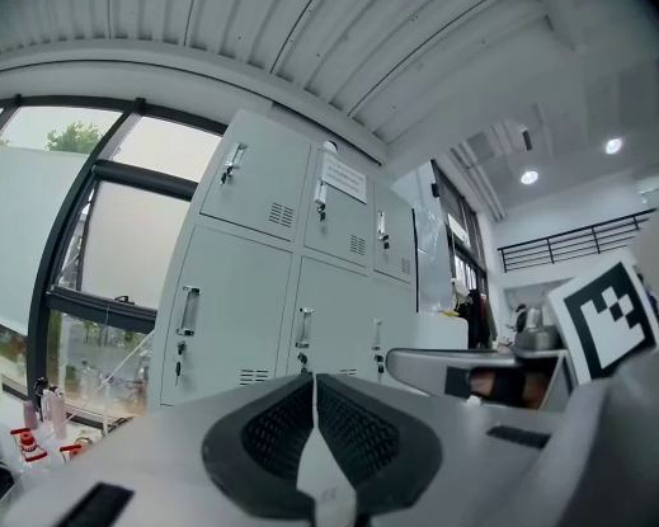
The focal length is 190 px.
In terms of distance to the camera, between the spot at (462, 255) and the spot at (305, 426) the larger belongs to the spot at (462, 255).
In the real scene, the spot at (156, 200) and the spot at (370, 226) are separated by 130.3 cm, point to point.
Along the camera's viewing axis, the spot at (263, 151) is 55.1 cm out.
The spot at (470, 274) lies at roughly 372.2 cm from the camera.
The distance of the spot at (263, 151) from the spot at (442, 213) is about 344.0 cm.
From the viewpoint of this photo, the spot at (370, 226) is 75.1 cm away.
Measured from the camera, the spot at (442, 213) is 314.0 cm away.
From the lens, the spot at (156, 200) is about 93.8 cm away.
